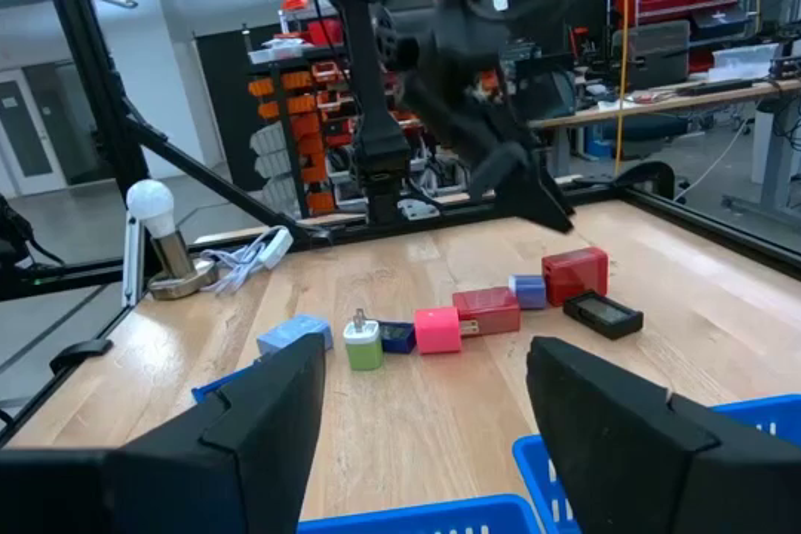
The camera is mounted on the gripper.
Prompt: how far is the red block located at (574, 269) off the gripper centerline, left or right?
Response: Right by 6.9 inches.

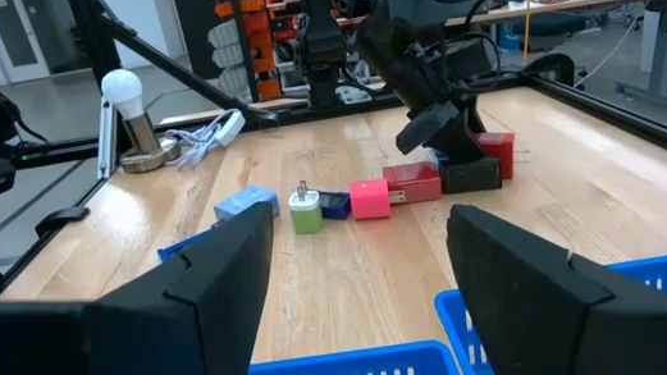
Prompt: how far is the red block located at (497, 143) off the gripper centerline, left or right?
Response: Right by 7.1 inches.

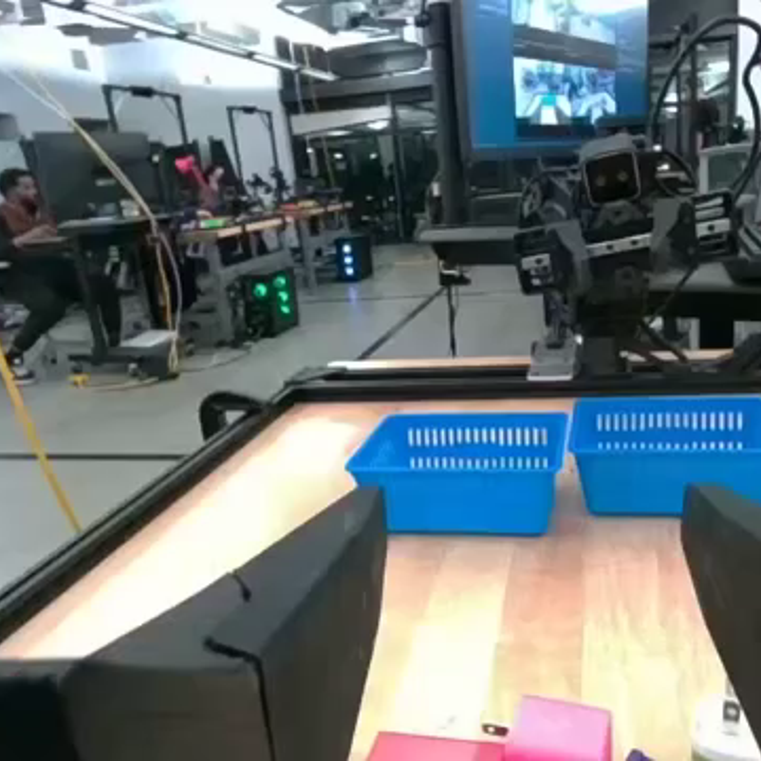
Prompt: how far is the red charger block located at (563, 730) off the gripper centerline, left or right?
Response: Right by 1.1 inches.

